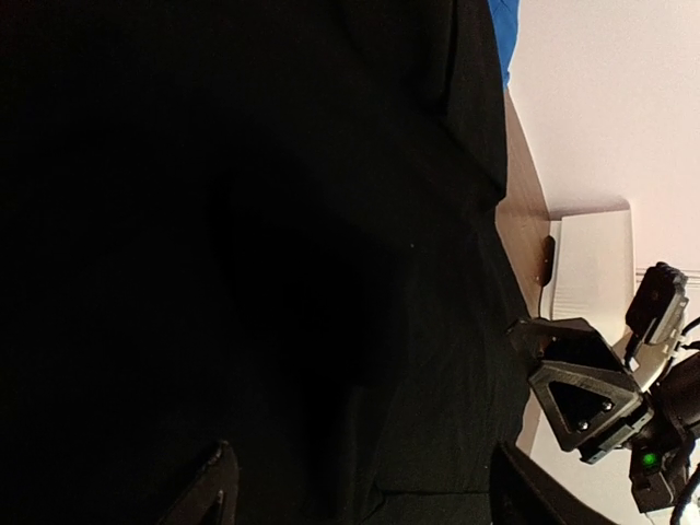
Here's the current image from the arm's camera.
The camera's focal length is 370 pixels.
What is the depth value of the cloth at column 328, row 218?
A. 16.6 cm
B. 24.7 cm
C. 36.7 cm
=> A
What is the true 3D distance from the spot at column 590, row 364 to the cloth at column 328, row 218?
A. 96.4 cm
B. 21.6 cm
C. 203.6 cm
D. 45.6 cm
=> B
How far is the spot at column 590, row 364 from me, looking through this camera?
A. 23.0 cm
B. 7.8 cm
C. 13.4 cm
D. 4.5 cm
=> A
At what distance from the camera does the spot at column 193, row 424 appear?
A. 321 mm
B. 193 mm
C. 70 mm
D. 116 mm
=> D
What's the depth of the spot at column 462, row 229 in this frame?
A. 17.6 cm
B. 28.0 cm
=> B
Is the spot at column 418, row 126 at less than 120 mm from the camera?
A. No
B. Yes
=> A
